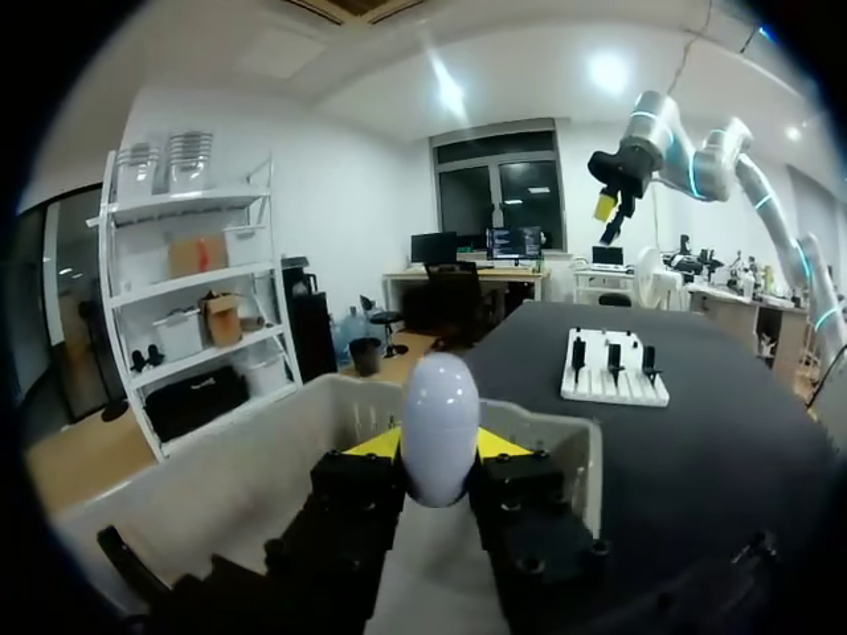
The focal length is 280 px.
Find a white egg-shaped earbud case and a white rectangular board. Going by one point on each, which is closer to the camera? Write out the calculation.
White egg-shaped earbud case: at (437, 421), depth: about 8.0 cm
White rectangular board: at (612, 389), depth: about 30.6 cm
Comparison: 8.0 < 30.6
Closer: white egg-shaped earbud case
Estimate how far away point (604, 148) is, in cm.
221.9
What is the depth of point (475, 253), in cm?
328.3
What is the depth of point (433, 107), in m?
2.253
